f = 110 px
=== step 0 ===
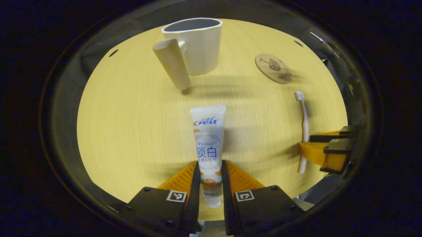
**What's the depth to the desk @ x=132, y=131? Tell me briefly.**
It's roughly 0.157 m from the lens.

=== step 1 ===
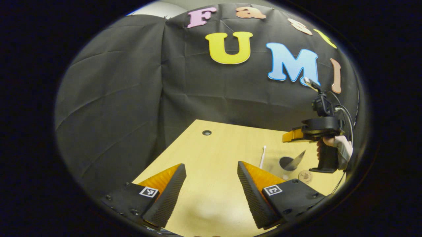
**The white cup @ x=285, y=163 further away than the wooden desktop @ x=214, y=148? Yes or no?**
no

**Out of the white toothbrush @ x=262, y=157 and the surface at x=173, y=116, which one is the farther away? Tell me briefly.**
Farther: the surface at x=173, y=116

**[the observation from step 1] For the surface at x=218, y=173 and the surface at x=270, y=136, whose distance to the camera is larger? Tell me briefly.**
the surface at x=270, y=136

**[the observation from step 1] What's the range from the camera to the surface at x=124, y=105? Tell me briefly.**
Maybe 0.552 m.

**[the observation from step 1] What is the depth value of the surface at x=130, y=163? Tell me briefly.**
Around 0.593 m.

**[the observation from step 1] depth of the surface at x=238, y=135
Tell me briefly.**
I'd estimate 0.609 m.

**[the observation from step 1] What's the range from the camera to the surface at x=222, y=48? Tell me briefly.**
Around 0.598 m.

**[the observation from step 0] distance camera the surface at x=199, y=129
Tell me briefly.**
It's 0.108 m away.

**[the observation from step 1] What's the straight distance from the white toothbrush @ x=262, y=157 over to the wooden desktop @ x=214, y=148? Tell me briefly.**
Straight line: 0.247 m.

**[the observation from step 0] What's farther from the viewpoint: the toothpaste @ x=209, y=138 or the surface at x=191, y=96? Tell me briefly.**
I think the surface at x=191, y=96.

